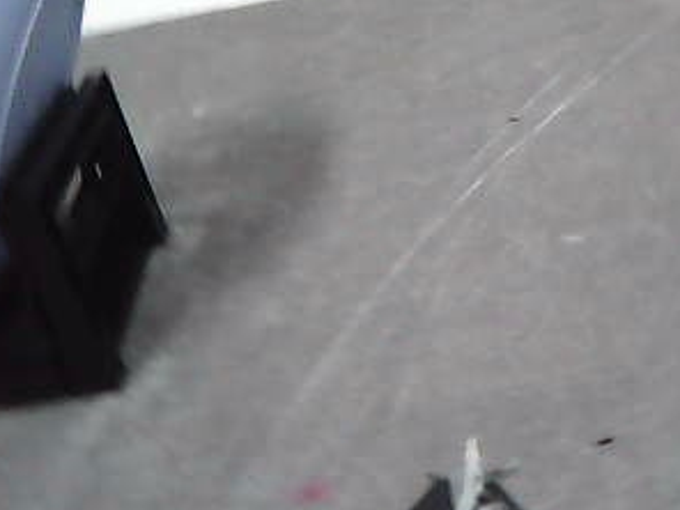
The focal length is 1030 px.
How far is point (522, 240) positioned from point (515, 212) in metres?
0.02

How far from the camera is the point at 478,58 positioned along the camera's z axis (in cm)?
58.5

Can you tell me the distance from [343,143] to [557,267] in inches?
6.86

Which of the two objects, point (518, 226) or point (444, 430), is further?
point (518, 226)

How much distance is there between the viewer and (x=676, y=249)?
1.242 ft

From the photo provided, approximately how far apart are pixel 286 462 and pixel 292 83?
0.33 meters

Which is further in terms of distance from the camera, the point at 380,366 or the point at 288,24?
the point at 288,24

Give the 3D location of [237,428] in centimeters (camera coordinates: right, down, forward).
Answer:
(-3.4, 5.8, 35.1)

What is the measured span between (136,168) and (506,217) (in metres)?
0.16

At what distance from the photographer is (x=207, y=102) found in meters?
0.62

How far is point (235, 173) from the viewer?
52.5cm

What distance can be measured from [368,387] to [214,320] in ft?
0.28

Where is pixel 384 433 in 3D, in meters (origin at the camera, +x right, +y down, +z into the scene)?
(0.014, 0.057, 0.330)

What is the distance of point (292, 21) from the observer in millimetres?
712

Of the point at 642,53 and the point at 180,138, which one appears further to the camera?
the point at 180,138

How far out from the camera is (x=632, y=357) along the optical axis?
33.2 centimetres

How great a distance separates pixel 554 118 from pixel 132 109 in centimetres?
26.0

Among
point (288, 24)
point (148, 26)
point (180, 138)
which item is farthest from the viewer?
point (148, 26)

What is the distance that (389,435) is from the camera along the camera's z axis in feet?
1.08

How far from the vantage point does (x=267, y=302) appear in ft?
1.36

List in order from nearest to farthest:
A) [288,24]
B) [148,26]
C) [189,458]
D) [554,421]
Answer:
[554,421] < [189,458] < [288,24] < [148,26]

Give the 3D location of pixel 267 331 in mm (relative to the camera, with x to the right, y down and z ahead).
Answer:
(-27, 29, 397)

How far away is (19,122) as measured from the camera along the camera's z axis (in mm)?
363
